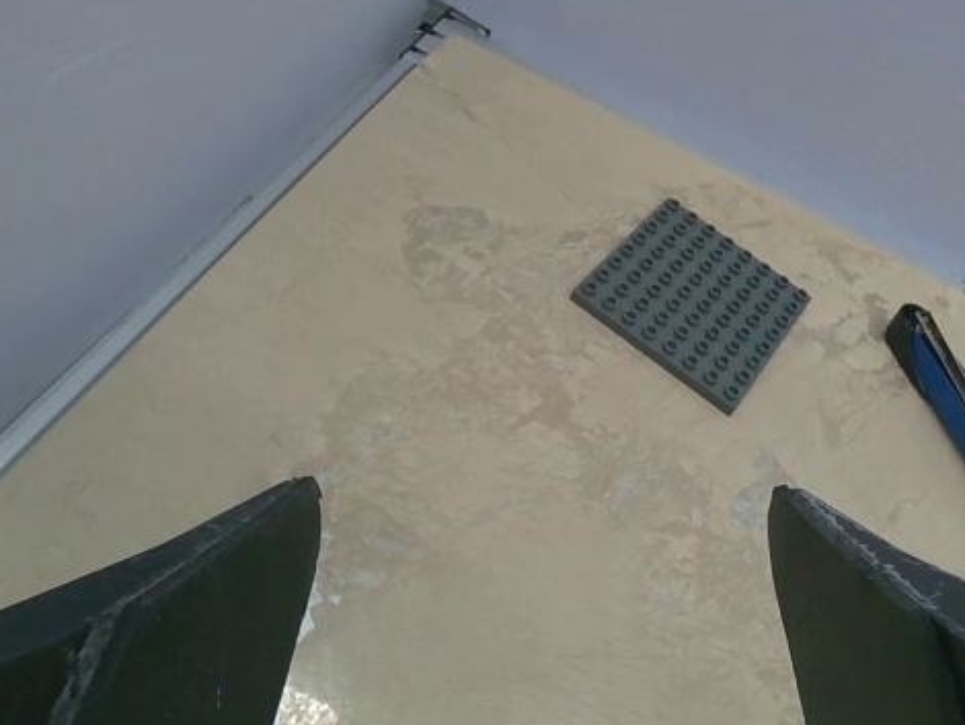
Operator: If the end effector travels 760 mm straight along where it's pointed, does it stop short of the grey studded plate at pixel column 686, row 294? True or false?
Robot: false
Operator: how far sideways is the grey studded plate at pixel column 686, row 294 from the tool tip
[millimeters] A rough figure will do. Reply in plain English.
Robot: In the left-right direction, the grey studded plate at pixel column 686, row 294 is displaced from the claw by 77 mm to the right.
